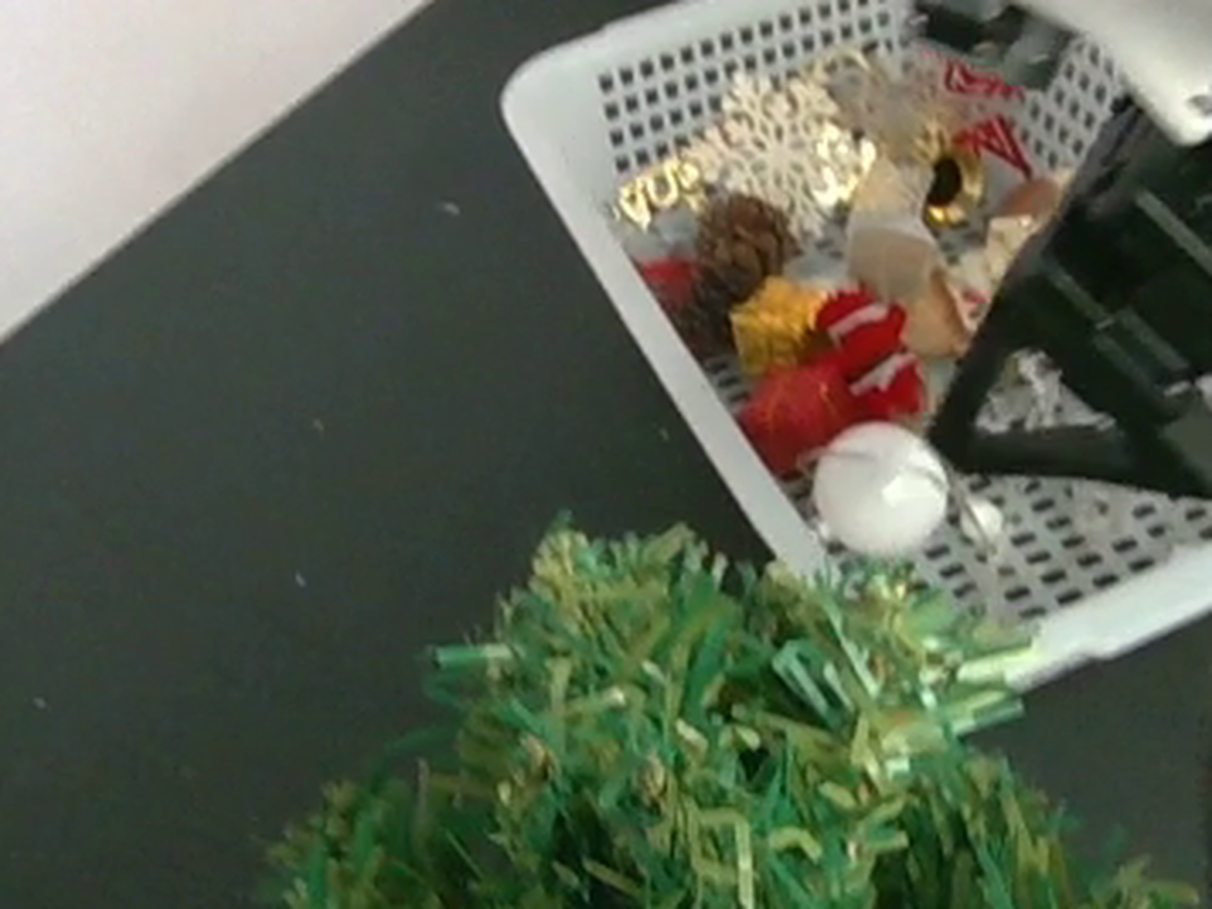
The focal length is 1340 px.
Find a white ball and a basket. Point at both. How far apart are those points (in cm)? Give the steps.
White ball: at (883, 485), depth ≈ 48.1 cm
Basket: at (1138, 539), depth ≈ 50.3 cm
Difference across the image ≈ 10.5 cm
Depth difference = 50.3 - 48.1 = 2.2 cm
Straight-line distance = √(difference across the image² + depth difference²) = √(10.5² + 2.2²) = 10.7 cm
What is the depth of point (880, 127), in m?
0.639
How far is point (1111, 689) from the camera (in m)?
0.468
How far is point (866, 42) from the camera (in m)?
0.646
